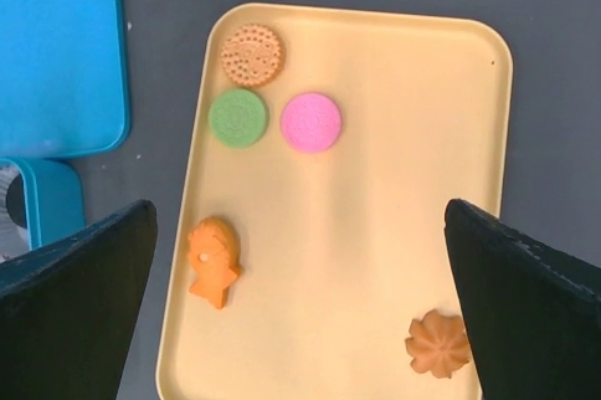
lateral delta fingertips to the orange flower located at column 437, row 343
8.8 cm to the right
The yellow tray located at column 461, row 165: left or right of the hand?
right
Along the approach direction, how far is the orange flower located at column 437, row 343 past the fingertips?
2.5 cm
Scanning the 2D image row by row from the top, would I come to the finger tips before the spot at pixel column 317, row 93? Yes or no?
no
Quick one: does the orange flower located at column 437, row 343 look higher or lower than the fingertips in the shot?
lower
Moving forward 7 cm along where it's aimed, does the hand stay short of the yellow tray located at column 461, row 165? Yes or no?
yes
